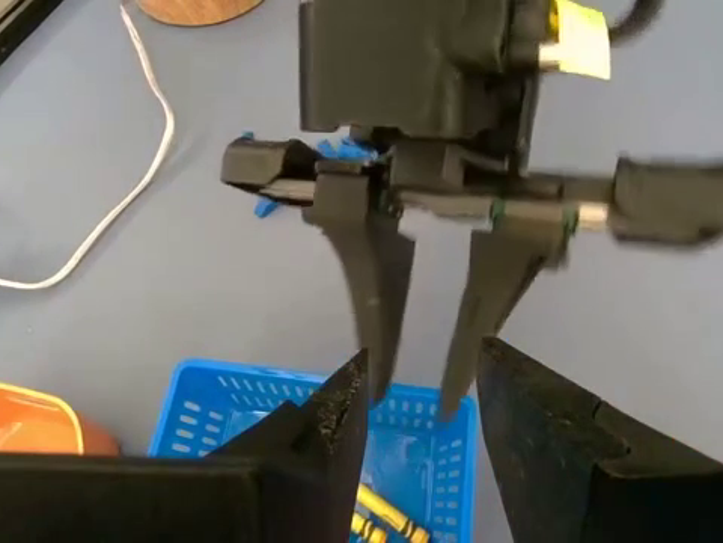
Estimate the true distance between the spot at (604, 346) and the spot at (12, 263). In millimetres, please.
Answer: 404 millimetres.
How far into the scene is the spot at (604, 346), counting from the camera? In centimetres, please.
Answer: 29.7 centimetres.
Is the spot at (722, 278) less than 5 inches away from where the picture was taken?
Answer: No.
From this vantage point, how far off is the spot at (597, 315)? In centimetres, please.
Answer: 30.6 centimetres.
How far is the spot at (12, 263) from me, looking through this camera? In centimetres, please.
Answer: 34.5 centimetres.
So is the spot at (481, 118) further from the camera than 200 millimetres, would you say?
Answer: No.
